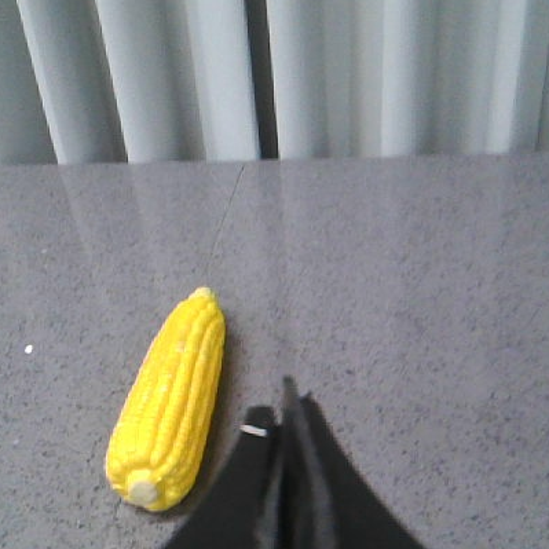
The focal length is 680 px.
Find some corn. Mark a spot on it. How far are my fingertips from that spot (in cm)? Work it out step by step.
Where the fingertips would meet: at (290, 456), depth ~ 11.7 cm
Corn: at (169, 399), depth ~ 36.6 cm
Ahead = object depth - fingertip depth = 36.6 - 11.7 = 24.9 cm
Right of the fingertips ~ -5.9 cm
Down from the fingertips ~ 3.8 cm
Distance = sqrt(ahead**2 + right**2 + down**2) = sqrt(24.9**2 + (-5.9)**2 + 3.8**2) = 25.9 cm
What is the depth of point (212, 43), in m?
0.712
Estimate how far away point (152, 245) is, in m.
0.609
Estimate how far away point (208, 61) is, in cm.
72.6
